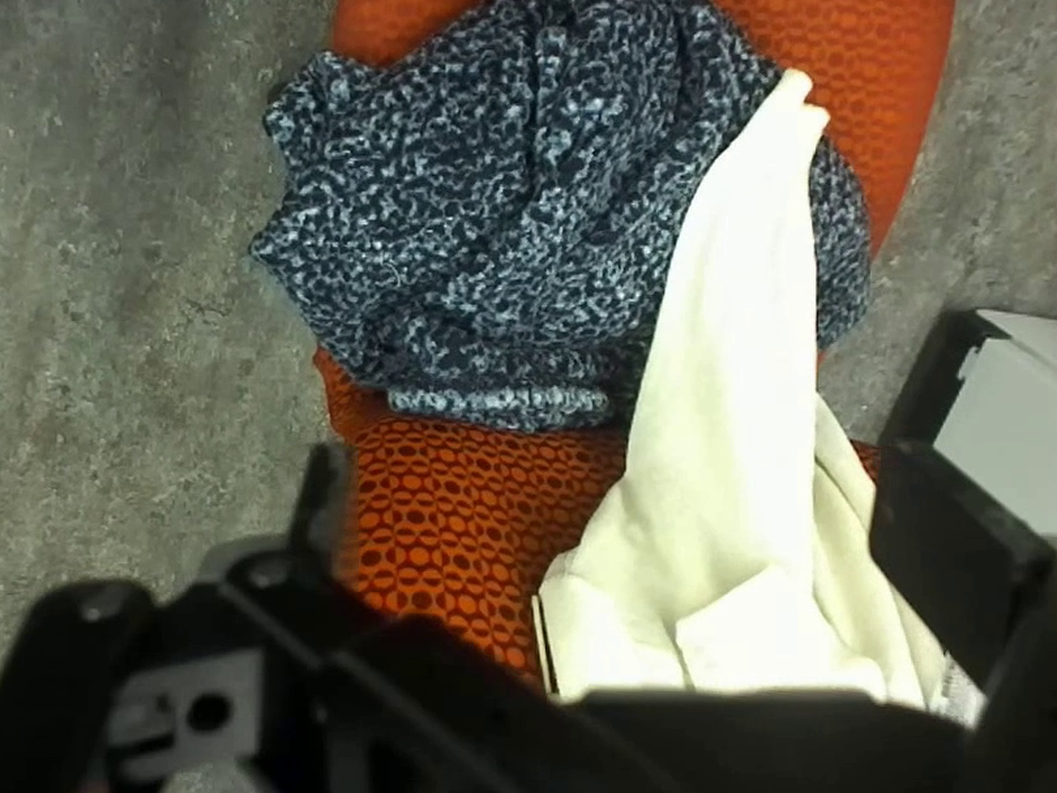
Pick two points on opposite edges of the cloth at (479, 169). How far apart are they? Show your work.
Actual span ~ 31.0 cm
Opposite edges: (287, 84), (669, 253)
Apparent span = sqrt((669 - 287)**2 + (253 - 84)**2) = 418 px
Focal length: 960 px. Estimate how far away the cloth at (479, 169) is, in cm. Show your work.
Depth = focal length * actual span / apparent span = 960 * 31.0 / 418 = 71.2 cm
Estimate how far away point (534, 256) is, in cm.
66.6
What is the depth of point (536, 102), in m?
0.647
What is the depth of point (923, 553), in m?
0.143
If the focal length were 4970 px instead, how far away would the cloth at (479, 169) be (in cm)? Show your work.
Depth = focal length * actual span / apparent span = 4970 * 31.0 / 418 = 368.6 cm
